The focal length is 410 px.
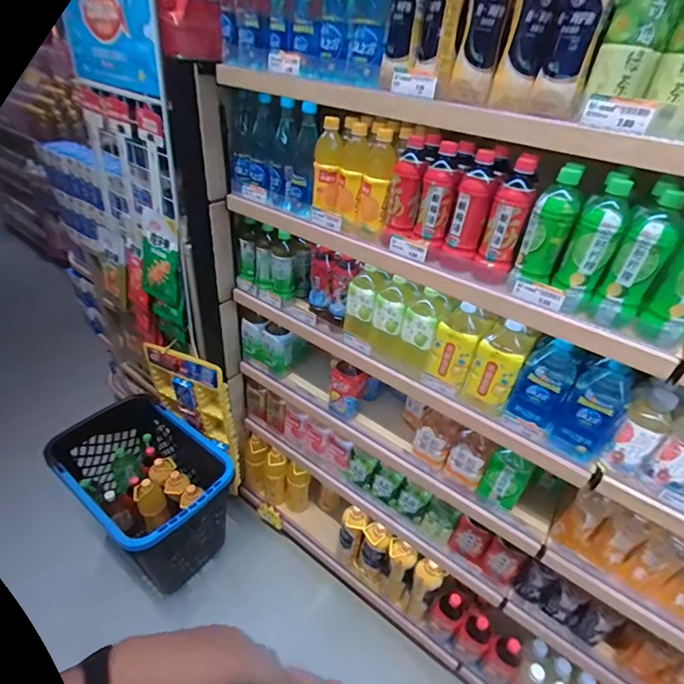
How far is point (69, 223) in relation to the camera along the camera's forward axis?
142.9cm

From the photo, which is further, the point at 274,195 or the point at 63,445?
the point at 63,445

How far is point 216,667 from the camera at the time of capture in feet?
1.35

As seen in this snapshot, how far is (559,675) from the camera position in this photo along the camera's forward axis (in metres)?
1.16

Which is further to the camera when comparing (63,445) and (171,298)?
(63,445)

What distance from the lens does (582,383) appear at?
753mm

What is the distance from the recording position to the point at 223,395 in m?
1.35

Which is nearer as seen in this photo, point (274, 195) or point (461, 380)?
point (461, 380)

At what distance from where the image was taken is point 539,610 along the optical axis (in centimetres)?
106.5

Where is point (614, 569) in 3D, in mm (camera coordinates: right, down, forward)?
(584, 486, 881)

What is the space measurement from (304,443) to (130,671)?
994 mm

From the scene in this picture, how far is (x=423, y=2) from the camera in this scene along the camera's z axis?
650 millimetres

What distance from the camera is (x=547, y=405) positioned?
788mm

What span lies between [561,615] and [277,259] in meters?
1.15

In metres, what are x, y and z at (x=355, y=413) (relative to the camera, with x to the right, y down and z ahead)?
(0.040, 0.208, 1.200)

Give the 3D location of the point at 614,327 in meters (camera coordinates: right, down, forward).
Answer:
(0.441, -0.023, 0.667)

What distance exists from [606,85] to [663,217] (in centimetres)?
20.0

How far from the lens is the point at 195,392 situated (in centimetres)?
135.9

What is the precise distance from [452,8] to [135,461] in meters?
1.66

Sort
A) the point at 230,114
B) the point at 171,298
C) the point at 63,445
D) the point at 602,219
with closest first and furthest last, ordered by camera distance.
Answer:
the point at 602,219 → the point at 230,114 → the point at 171,298 → the point at 63,445

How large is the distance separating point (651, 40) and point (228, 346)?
120.2cm

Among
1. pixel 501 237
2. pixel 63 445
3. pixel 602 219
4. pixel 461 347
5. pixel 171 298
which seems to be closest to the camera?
pixel 602 219

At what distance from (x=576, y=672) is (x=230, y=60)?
1.81 metres
